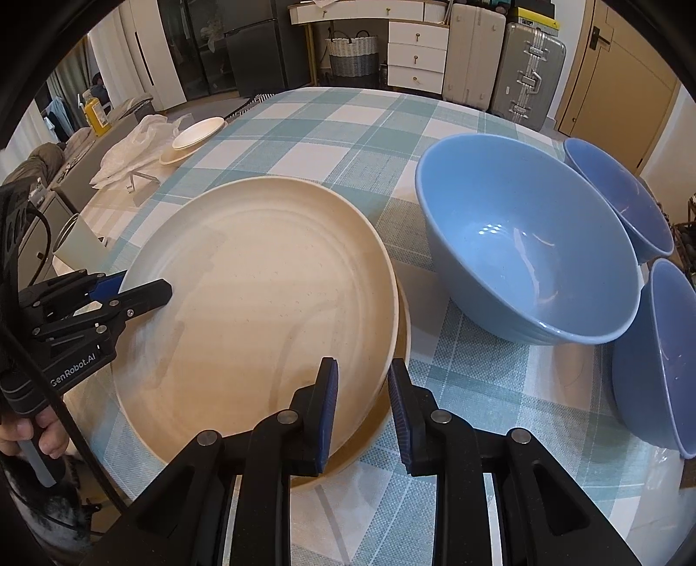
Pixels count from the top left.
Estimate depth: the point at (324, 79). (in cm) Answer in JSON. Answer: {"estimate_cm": 159.9}
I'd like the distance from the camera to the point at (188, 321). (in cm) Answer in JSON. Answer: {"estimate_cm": 17.5}
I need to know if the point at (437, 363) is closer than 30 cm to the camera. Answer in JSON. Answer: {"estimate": true}
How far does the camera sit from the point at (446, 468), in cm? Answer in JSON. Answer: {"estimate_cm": 5.6}
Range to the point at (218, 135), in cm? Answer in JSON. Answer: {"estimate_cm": 38.8}
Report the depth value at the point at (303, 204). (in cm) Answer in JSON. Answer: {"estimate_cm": 18.4}
